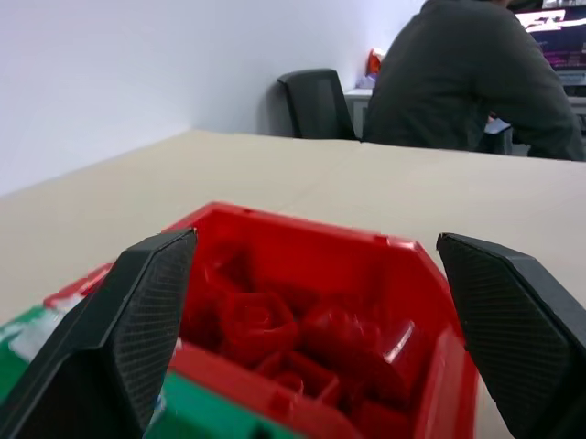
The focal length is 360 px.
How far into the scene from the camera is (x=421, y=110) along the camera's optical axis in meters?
0.861

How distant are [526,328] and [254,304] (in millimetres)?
164

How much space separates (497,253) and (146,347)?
0.076 meters

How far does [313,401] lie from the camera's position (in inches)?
4.74

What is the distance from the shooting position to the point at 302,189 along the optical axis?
19.36 inches

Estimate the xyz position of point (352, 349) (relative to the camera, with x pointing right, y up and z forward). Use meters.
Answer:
(0.029, -0.061, 0.172)

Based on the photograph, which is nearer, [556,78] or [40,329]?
[40,329]

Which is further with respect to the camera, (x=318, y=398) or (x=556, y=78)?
(x=556, y=78)

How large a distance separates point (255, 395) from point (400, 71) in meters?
0.912

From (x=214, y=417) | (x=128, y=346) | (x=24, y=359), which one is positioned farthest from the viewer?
(x=24, y=359)

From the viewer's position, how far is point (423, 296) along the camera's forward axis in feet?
0.627

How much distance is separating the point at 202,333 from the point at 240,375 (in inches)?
3.10

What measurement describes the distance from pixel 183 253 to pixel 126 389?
0.037 m

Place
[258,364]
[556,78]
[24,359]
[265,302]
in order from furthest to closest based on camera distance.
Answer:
[556,78]
[265,302]
[258,364]
[24,359]

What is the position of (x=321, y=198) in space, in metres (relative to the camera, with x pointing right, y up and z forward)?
(0.037, 0.029, 0.461)

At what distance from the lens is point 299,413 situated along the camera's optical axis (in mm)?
117

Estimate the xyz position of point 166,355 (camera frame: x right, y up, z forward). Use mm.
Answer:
(-28, -30, 79)

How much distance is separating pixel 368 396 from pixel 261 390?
0.220ft

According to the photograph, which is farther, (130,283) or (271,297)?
(271,297)

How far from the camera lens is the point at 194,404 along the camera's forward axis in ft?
0.401

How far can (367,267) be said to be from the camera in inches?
8.17

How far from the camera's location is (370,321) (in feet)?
0.638

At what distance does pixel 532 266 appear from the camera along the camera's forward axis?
0.072 m
